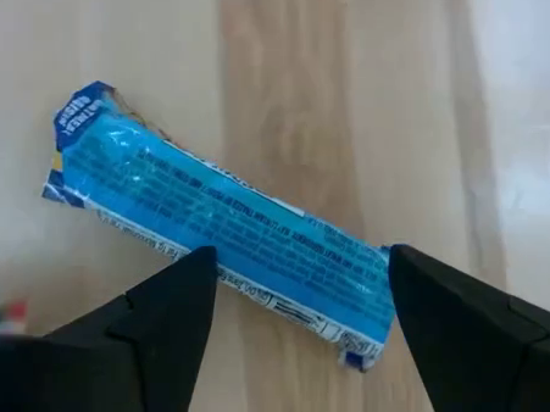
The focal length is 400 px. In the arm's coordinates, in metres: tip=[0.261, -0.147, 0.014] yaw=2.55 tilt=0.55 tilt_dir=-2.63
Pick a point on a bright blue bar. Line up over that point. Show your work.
Bright blue bar: at (225, 260)
Where the gripper would land: (300, 265)
Error right in the picture ≈ -0.021 m
Error up in the picture ≈ 0.001 m
Picture right, in the arm's axes = (cos(yaw), sin(yaw)) = (cos(2.55), sin(2.55)) = (-0.830, 0.558)
Picture up, in the arm's axes = (-sin(yaw), cos(yaw)) = (-0.558, -0.830)
Move = error right × picture right + error up × picture up = -0.021 × (-0.830, 0.558) + 0.001 × (-0.558, -0.830) = (0.017, -0.013) m
Goal = tip + move = (0.261, -0.147) + (0.017, -0.013) = (0.278, -0.160) m
Distance to move = √(0.017² + (-0.013)²) = 0.021 m
Lined up before moving (within 0.02 m)? 0.021 ≥ 0.02, so no
